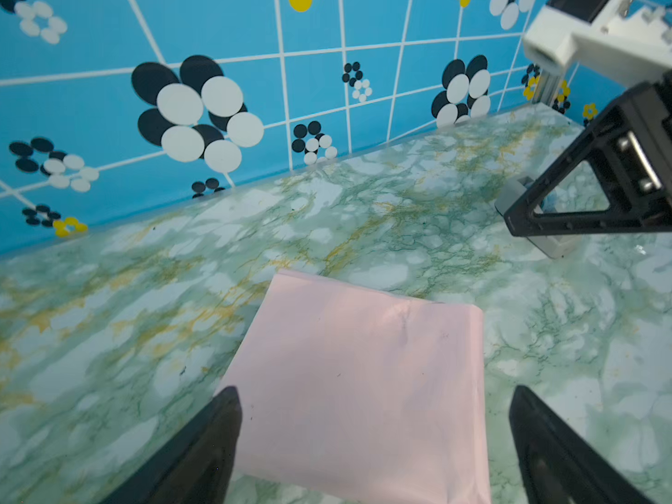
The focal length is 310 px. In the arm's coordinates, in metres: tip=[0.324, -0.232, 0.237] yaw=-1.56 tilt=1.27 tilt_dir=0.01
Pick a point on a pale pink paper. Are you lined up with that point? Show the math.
Pale pink paper: pixel (355, 372)
Spot straight below the gripper: (370, 489)
Gap right in the picture ≈ -0.011 m
Gap up in the picture ≈ 0.069 m
Picture right, in the arm's axes = (cos(yaw), sin(yaw)) = (cos(-1.56), sin(-1.56)) = (0.011, -1.000)
Picture up, in the arm's axes = (-sin(yaw), cos(yaw)) = (1.000, 0.011)
Move = gap right · picture right + gap up · picture up = -0.011 · (0.011, -1.000) + 0.069 · (1.000, 0.011) = (0.069, 0.012) m
New position = tip + move = (0.324, -0.232) + (0.069, 0.012) = (0.393, -0.220) m
Length of the move = √(0.069² + 0.012²) = 0.070 m
Lined up (within 0.02 m)? 0.070 ≥ 0.02, so no
